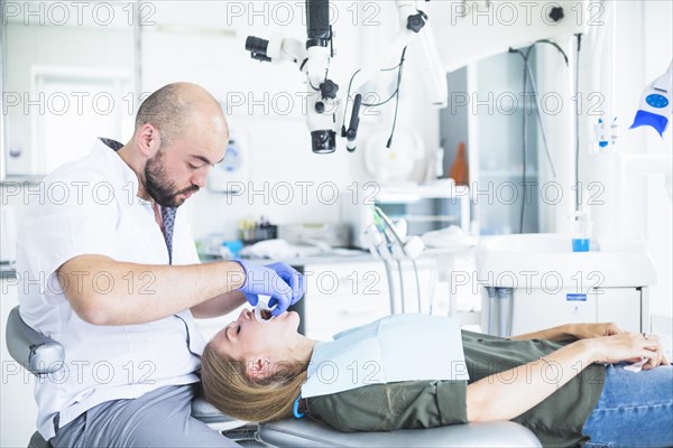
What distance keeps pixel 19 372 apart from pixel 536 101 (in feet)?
8.74

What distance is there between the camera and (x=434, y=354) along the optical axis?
1240 millimetres

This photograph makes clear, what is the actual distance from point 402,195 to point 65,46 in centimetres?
163

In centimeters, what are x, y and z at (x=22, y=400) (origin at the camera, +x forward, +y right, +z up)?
(226, -116, -66)

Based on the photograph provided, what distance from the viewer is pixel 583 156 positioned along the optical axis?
261cm

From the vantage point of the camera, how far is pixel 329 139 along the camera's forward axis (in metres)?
1.47

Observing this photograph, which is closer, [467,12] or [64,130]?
[467,12]

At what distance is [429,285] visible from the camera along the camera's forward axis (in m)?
2.74

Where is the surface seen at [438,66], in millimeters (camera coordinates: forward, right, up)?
(1729, 289, 448)

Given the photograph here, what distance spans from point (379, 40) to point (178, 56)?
1056mm

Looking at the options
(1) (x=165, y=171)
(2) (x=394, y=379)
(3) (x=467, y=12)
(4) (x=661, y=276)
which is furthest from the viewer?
(4) (x=661, y=276)

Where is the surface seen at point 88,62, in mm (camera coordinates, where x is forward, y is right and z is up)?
(2686, -1098, 716)

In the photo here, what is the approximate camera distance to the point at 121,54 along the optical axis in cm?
275

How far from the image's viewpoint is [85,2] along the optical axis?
2.68 metres

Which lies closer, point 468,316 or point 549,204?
point 468,316

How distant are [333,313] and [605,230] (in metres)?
1.17

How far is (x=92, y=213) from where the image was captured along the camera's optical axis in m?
1.17

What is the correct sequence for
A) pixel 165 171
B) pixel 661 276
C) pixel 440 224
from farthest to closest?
pixel 440 224, pixel 661 276, pixel 165 171

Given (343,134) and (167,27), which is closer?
(343,134)

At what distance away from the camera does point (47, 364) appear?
1080 mm

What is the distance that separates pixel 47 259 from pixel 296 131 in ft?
6.79

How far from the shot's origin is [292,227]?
3027 mm

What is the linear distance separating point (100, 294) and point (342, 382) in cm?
47
